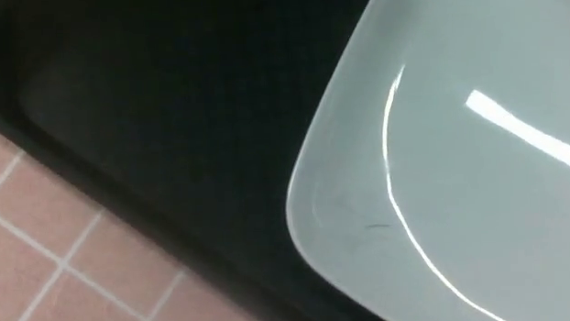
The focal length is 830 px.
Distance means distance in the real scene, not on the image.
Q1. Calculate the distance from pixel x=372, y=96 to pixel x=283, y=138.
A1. 4.8 centimeters

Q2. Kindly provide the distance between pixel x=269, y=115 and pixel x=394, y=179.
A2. 6.8 centimeters

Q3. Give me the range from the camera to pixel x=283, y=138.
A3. 40.3 centimeters

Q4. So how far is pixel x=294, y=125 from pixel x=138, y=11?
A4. 9.7 centimeters

